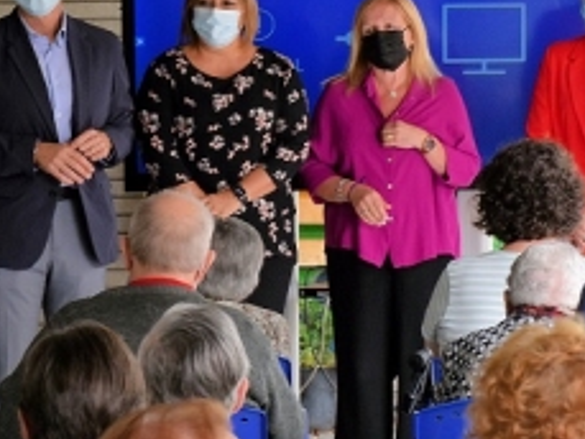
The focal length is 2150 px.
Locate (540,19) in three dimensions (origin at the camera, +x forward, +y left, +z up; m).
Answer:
(9.47, -1.09, 0.88)

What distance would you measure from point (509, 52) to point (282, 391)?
4849mm

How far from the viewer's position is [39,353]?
3.69 metres

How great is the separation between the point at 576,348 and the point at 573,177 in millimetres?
3045

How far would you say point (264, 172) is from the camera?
728 centimetres

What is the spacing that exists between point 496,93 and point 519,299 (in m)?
4.78

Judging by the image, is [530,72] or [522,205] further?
[530,72]

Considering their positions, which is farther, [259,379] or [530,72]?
[530,72]

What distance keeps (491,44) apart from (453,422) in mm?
4833

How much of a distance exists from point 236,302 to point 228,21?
1.79 meters

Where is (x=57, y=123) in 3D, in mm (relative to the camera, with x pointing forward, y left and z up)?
(7524, 824, 336)

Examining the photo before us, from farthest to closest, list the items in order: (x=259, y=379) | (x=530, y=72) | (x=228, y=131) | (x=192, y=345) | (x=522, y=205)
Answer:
(x=530, y=72)
(x=228, y=131)
(x=522, y=205)
(x=259, y=379)
(x=192, y=345)

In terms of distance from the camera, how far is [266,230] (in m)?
7.34

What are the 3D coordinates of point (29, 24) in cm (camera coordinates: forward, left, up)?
(756, 93, 69)

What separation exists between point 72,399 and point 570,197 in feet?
7.91

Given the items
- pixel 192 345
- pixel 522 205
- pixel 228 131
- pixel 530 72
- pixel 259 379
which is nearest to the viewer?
pixel 192 345

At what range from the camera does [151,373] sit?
158 inches

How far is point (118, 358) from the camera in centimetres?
362

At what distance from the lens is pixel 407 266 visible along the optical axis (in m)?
7.35

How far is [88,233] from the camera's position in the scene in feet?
24.5

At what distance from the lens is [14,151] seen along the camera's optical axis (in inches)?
291

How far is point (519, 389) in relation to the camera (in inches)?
105
